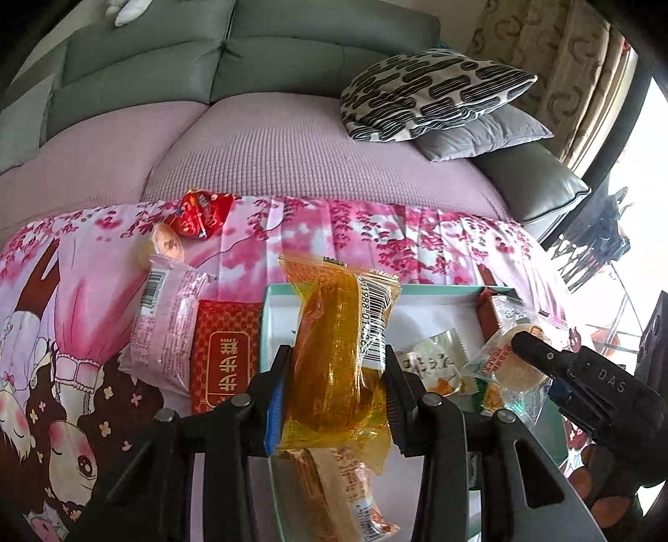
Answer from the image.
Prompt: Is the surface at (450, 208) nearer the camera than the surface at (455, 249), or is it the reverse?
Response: the surface at (455, 249)

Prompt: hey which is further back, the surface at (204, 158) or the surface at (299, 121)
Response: the surface at (299, 121)

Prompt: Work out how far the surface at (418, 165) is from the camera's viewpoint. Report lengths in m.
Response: roughly 0.423 m

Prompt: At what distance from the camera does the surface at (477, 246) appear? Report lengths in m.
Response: roughly 0.344 m

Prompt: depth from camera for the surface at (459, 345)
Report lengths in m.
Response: roughly 0.211 m

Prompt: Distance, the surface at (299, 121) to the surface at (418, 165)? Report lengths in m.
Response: roughly 0.249 m

